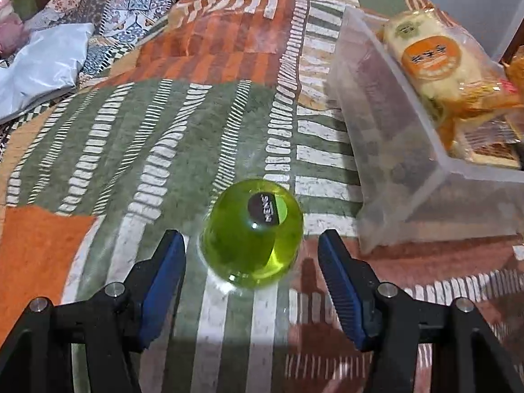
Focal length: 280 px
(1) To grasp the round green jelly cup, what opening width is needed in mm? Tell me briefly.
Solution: I'd put it at 44 mm.
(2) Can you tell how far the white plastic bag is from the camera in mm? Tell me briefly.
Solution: It's 360 mm away.
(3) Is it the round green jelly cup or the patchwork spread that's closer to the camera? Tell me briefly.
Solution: I'd say the round green jelly cup.
